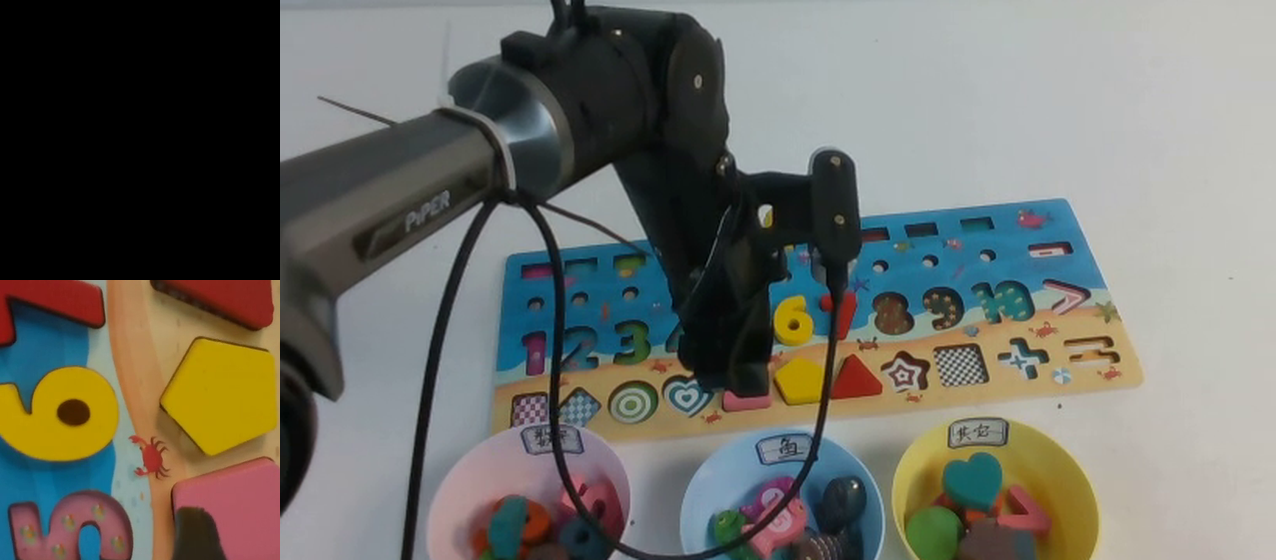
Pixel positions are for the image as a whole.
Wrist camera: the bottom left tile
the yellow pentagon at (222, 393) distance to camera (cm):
15.5
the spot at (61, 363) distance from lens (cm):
15.8
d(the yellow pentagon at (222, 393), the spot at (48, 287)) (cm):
5.9
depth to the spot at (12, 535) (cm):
16.7
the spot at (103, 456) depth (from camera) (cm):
16.3
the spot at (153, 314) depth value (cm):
15.7
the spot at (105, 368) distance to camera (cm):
15.8
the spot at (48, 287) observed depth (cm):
14.9
